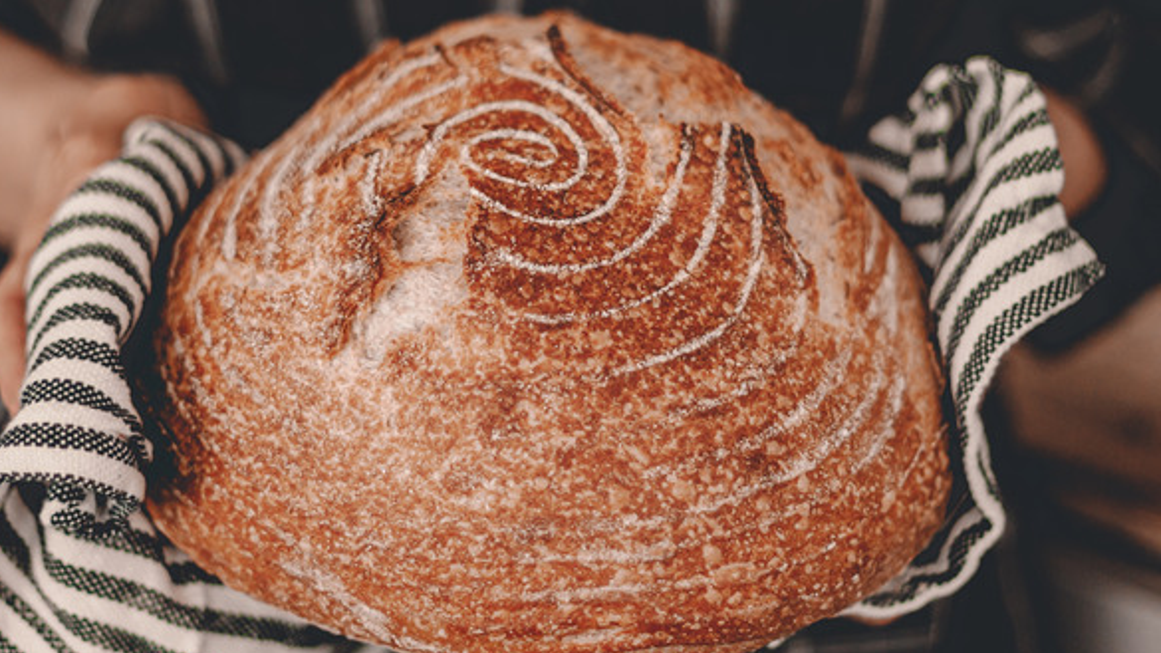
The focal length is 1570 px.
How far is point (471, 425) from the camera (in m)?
0.45
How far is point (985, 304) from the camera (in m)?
0.48
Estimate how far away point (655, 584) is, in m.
0.45
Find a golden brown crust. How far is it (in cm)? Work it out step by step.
Position in the image: (548, 366)
Edge pixels: (161, 330), (935, 401)
Apparent span = sqrt((935 - 161)^2 + (401 - 330)^2) = 777 px
Actual span ≈ 23.0 cm
Depth = focal length * actual span / apparent span = 1570 * 23.0 / 777 = 46.5 cm
